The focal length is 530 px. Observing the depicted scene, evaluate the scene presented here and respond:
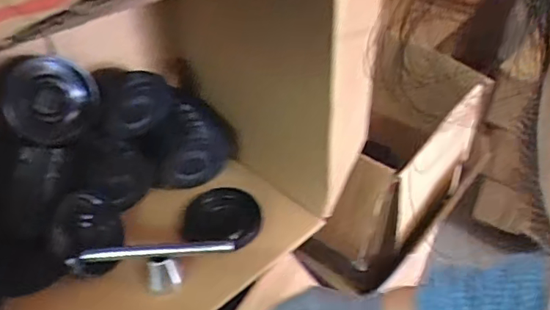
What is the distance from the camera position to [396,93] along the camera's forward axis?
153.8 cm

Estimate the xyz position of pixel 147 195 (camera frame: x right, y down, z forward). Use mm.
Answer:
(-214, 67, 886)

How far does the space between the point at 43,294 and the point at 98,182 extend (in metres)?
0.18

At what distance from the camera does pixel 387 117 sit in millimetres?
1584

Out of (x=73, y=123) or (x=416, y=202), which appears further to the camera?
(x=416, y=202)

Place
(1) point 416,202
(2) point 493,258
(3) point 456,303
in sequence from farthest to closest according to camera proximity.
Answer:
(2) point 493,258 > (1) point 416,202 > (3) point 456,303

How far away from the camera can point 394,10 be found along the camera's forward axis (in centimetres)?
101.4

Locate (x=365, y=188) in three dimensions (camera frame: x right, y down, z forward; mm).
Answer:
(180, 66, 1051)

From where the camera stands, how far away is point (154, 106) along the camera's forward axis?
841mm

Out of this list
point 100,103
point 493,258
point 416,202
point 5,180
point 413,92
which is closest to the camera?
point 5,180

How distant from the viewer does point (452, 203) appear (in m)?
1.26

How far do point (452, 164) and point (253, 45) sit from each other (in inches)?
24.12

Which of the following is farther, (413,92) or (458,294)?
(413,92)

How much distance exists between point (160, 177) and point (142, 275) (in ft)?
0.57

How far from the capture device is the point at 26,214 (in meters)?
0.74

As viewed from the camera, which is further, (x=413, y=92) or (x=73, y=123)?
(x=413, y=92)

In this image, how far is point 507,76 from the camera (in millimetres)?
1451

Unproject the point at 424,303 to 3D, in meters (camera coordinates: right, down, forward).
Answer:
(0.152, 0.150, 0.537)

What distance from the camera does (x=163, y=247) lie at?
739mm

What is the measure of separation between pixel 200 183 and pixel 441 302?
19.47 inches

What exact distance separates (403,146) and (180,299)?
1.11 meters

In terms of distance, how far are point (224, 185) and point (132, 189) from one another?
15.1cm

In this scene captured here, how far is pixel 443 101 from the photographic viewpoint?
167.3cm
